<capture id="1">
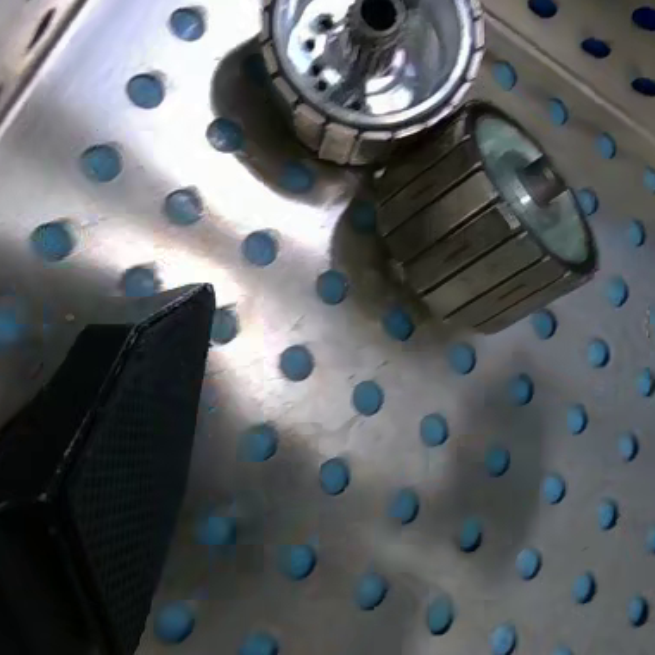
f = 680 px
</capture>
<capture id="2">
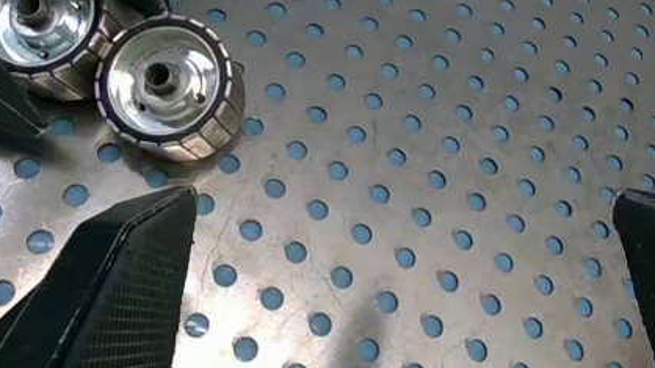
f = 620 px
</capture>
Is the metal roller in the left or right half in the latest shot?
left
